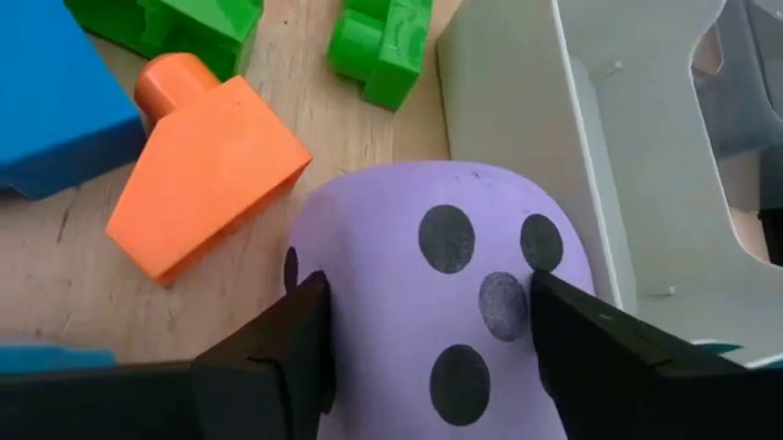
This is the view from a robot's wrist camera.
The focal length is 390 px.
(1) My camera shows the purple die at (x=442, y=281); should I move up or down in this frame to point straight at it?
(A) down (B) up
Solution: B
